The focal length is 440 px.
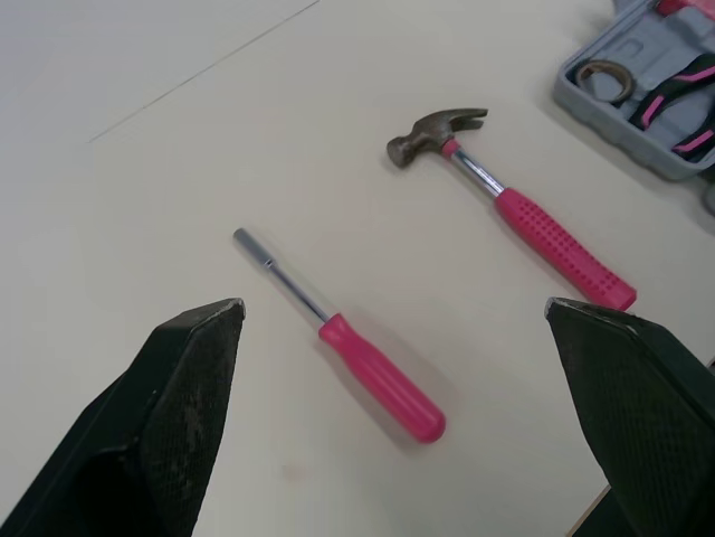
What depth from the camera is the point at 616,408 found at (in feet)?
0.25

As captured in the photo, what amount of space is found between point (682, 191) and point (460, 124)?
156 mm

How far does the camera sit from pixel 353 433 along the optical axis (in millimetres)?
242

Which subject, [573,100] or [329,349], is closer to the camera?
[329,349]

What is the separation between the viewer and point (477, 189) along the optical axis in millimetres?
297

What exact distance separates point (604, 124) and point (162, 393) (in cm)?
33.5

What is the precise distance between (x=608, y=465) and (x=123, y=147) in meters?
0.35

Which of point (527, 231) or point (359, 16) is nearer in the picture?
point (527, 231)

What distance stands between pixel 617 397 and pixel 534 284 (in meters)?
0.21

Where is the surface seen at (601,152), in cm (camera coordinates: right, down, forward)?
(17.2, -8.2, 30.6)

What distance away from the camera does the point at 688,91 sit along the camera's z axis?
0.31m

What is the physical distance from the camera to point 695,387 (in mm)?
62

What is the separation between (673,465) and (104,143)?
36.9cm

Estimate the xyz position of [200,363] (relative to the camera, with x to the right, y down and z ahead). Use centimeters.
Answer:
(-2.7, 1.6, 7.4)

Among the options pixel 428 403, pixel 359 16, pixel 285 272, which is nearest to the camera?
pixel 428 403

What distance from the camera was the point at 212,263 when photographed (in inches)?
11.05

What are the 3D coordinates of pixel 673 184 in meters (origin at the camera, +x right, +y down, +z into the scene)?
(0.216, -0.058, 0.296)

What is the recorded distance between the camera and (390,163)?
1.003 feet

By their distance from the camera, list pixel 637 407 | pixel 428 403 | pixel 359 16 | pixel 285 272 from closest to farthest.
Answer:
pixel 637 407
pixel 428 403
pixel 285 272
pixel 359 16

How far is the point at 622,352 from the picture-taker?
0.07m

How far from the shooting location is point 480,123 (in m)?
0.31

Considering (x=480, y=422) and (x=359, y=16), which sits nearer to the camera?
(x=480, y=422)

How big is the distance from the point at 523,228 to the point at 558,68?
0.15m
